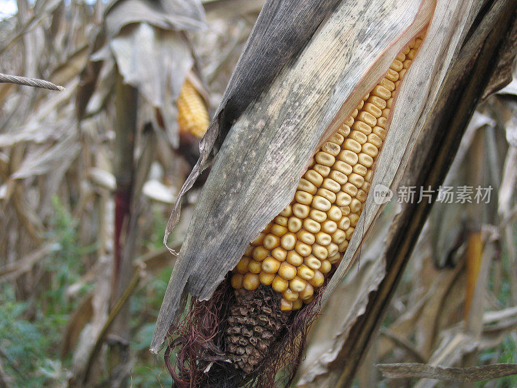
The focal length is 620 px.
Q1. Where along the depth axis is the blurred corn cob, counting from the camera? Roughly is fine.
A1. 73 cm

